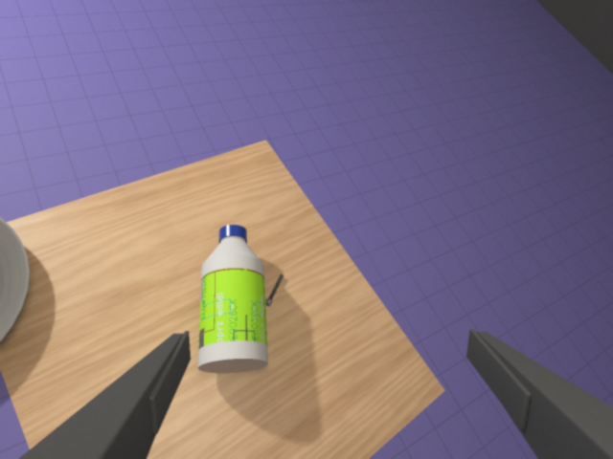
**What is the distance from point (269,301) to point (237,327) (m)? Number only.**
0.082

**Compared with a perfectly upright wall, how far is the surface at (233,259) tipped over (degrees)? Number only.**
83

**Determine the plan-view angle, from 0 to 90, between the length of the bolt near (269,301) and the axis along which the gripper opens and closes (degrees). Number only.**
67

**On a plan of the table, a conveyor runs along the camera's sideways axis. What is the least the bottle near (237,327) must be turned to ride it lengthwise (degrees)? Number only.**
85

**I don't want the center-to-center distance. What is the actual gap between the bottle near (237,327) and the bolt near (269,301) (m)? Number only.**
0.013

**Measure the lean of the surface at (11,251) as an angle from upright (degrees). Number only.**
58

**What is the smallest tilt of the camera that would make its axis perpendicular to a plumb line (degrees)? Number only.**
56

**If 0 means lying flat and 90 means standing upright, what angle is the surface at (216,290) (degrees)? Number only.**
35

